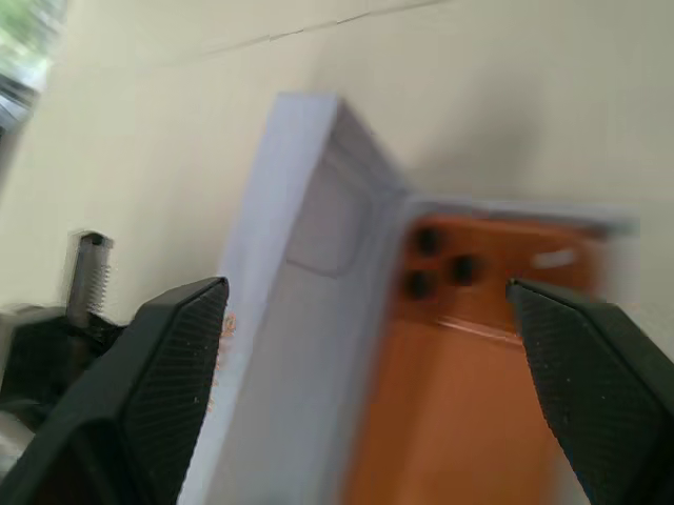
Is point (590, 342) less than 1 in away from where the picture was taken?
Nope.
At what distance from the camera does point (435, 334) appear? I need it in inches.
Around 6.9 in.
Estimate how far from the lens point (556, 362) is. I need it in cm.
Around 8.0 cm.
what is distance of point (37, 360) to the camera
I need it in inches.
Around 6.6 in.
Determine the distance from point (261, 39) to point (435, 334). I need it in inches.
Around 10.2 in.
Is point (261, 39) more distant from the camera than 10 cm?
Yep.
